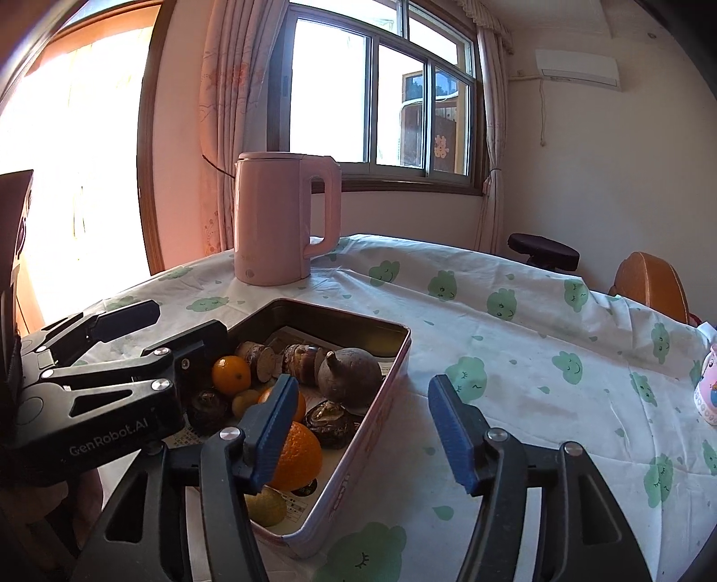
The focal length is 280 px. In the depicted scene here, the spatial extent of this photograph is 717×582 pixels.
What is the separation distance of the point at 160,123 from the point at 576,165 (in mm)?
2720

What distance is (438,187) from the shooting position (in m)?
1.686

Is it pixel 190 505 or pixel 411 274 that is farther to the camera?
pixel 411 274

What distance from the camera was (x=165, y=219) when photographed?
0.814m

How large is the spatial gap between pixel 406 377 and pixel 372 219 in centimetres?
132.4

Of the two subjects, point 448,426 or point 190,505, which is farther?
point 190,505

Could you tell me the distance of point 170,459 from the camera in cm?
6.3

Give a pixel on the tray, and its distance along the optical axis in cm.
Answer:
(345, 464), 12.3 cm

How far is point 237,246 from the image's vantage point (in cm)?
42.0

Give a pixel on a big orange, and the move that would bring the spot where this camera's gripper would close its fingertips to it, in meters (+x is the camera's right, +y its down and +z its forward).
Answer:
[300, 457], offset (-0.034, 0.043, 0.000)

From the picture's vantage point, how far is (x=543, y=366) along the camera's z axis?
0.253m

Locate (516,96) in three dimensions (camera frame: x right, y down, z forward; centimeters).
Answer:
(139.8, -192.5, 162.8)

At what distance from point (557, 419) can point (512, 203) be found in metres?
2.474

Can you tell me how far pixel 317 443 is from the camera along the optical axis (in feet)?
0.470

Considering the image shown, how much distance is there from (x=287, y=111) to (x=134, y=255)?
2.864ft

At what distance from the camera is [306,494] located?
141 mm

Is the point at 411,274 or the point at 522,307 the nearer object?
the point at 522,307

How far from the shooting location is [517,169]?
193.7cm

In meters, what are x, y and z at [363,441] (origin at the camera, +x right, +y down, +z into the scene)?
(0.001, 0.077, 0.146)
